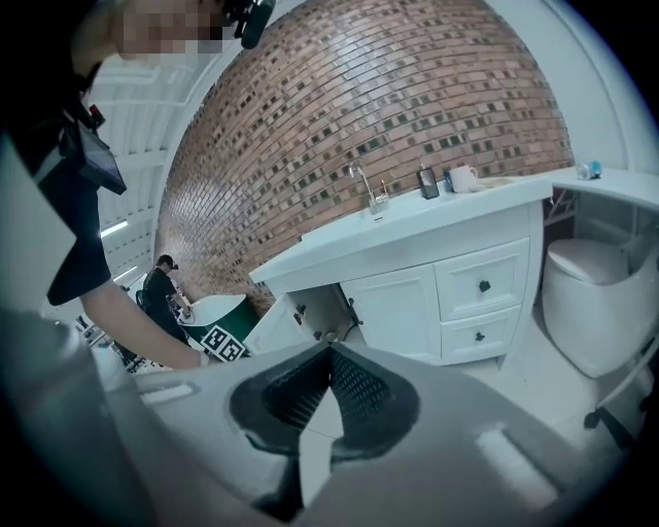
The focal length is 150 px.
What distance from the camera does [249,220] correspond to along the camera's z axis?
3.652 ft

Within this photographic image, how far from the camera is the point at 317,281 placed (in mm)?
543

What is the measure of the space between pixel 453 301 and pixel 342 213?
68.4 centimetres

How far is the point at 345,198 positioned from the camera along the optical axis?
808 mm

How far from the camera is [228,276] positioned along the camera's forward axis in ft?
5.22

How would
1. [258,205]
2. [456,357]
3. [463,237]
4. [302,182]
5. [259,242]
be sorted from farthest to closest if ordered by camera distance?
[259,242]
[258,205]
[302,182]
[456,357]
[463,237]

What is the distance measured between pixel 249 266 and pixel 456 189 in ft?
5.09

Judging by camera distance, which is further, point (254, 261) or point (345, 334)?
point (254, 261)

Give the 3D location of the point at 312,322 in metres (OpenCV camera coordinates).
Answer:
(-0.091, 0.284, 0.752)

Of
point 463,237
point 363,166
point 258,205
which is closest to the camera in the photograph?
point 463,237

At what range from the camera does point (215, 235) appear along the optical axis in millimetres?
1357

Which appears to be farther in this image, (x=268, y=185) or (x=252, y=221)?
(x=252, y=221)

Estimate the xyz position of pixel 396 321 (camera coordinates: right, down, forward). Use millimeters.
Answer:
(229, 192, 497)

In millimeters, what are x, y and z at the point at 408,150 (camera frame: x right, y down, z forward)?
(369, -549, 595)

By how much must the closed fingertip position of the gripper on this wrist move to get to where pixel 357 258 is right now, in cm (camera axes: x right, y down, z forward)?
(8.6, -7.4, 34.0)

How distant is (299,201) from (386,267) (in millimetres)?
721

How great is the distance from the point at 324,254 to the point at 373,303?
23.1 centimetres

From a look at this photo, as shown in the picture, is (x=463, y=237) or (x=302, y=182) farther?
(x=302, y=182)

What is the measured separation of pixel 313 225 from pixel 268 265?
481mm

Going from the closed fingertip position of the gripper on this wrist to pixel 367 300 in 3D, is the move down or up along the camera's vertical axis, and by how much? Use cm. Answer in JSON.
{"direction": "down", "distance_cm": 5.9}

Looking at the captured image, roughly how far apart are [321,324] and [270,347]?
339mm

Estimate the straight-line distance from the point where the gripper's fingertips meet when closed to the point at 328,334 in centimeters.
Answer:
77.7

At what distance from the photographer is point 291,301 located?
667 mm

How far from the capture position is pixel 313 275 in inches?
21.02

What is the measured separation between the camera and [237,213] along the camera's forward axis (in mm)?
1128

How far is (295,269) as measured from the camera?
49.9 cm

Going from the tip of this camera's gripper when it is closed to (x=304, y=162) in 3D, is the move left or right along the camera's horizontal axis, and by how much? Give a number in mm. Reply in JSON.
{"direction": "left", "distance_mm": 143}
